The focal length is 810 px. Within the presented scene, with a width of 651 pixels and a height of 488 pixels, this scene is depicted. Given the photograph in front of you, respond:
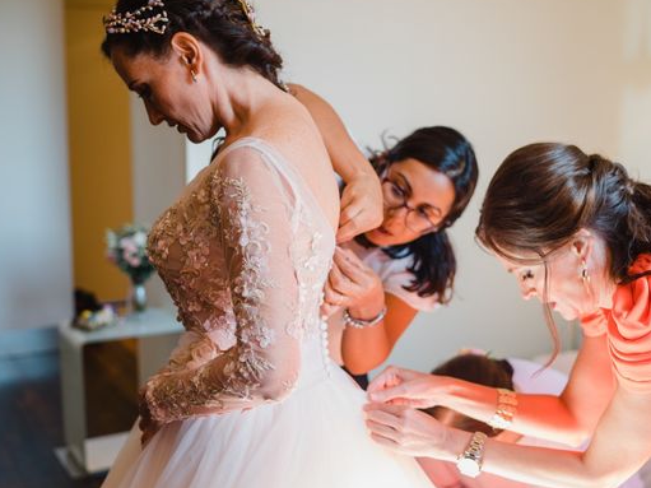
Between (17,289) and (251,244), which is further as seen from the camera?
(17,289)

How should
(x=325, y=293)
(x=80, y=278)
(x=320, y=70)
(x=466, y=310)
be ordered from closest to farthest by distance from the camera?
(x=325, y=293)
(x=320, y=70)
(x=466, y=310)
(x=80, y=278)

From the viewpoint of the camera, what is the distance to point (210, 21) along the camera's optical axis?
120 cm

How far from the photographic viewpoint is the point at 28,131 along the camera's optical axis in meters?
4.66

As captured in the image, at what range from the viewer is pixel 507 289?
3.47m

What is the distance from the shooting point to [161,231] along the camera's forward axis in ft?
4.09

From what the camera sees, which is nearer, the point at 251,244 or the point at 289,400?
the point at 251,244

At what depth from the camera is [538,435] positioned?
4.63ft

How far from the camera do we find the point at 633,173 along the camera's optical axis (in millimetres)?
3665

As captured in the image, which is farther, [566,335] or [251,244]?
[566,335]

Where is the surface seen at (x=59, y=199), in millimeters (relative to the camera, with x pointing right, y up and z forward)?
(-1574, 264, 4788)

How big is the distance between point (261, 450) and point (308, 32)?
1.86 m

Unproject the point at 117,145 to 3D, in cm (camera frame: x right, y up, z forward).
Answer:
(-152, 72, 591)

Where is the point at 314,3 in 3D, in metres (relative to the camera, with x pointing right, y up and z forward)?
(-0.04, 0.83, 2.78)

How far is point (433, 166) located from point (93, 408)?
2.70m

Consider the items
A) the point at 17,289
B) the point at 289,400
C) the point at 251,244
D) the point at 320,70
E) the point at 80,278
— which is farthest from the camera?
the point at 80,278

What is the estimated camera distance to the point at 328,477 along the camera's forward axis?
4.03 feet

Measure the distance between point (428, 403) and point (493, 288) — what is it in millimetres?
2084

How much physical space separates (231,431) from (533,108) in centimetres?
245

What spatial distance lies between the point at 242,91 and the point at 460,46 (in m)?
2.06

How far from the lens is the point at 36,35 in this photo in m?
4.61

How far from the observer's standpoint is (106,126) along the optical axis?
19.2ft

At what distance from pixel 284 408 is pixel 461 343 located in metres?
2.15
